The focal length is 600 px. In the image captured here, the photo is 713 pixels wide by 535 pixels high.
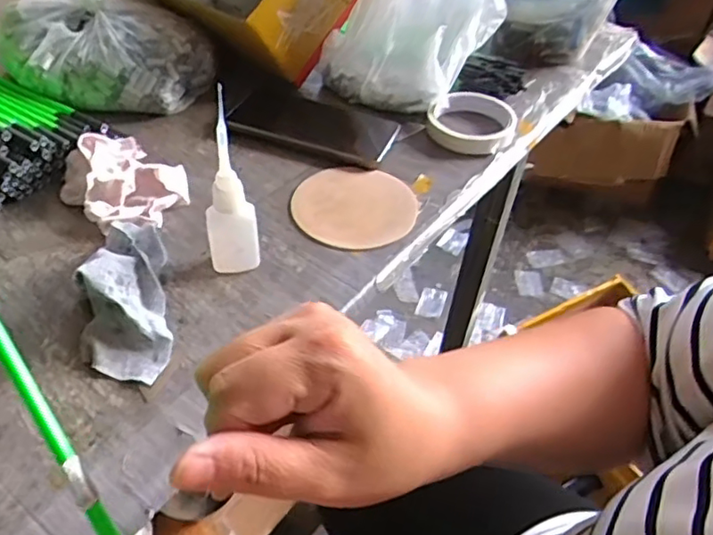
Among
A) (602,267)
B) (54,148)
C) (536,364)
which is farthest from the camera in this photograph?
(602,267)

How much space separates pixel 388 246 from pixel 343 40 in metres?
0.256

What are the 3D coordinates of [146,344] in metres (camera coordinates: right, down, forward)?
(-0.140, 0.051, 0.400)

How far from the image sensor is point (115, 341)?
396 millimetres

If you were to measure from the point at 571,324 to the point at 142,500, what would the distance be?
26.7 centimetres

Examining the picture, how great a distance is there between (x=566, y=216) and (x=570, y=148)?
0.232m

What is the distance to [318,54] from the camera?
647 millimetres

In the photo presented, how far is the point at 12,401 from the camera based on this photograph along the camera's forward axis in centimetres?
37.2

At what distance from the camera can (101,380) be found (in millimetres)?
388

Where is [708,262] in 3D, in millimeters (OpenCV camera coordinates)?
(868, -12, 1481)

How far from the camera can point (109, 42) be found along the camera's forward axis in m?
0.569

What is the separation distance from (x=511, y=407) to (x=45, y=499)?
0.841ft

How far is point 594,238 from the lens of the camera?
151.9cm

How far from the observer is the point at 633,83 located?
1.412 m

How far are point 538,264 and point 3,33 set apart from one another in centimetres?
122.4

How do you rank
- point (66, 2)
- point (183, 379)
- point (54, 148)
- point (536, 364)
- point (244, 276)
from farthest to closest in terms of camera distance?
point (66, 2) > point (54, 148) > point (244, 276) > point (183, 379) > point (536, 364)

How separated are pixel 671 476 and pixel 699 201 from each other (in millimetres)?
1435

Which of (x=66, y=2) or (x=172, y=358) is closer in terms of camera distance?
(x=172, y=358)

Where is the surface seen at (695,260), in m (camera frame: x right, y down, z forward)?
(0.833, -0.016, 1.476)

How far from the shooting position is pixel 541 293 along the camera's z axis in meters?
1.428

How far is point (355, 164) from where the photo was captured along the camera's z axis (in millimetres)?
551

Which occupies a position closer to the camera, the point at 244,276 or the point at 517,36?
the point at 244,276
